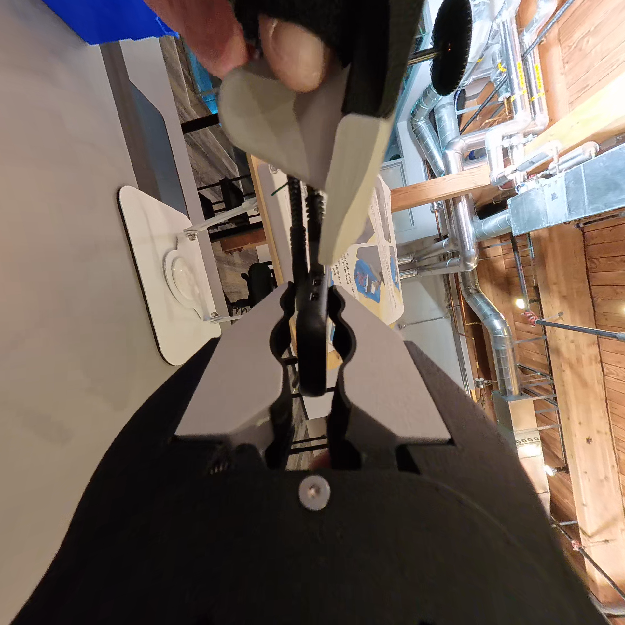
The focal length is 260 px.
Operator: Tell me the distance between the camera and the spot at (197, 241).
Robot: 0.46 metres.
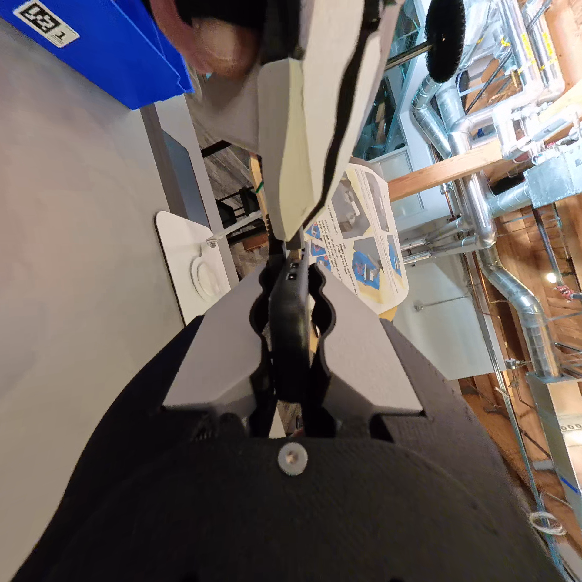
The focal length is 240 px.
Operator: Tell me the distance between the camera and the spot at (381, 91).
Robot: 3.96 metres.
